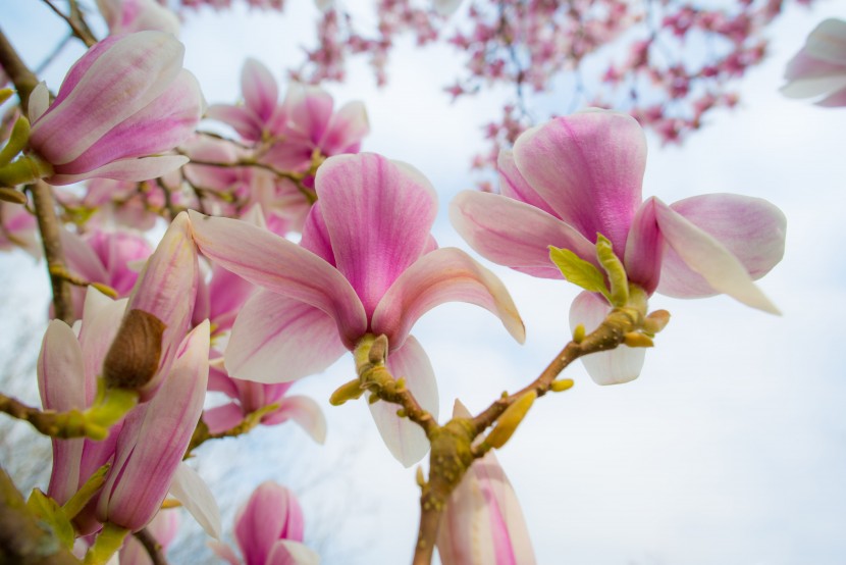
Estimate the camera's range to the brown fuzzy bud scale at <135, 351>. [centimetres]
It's 21.8 cm away.

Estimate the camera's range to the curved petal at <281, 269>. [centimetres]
It's 28.5 cm away.

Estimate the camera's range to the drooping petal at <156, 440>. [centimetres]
It's 26.4 cm away.

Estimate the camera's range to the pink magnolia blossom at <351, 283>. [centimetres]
It's 31.0 cm away.

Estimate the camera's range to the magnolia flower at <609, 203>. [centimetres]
It's 30.5 cm away.

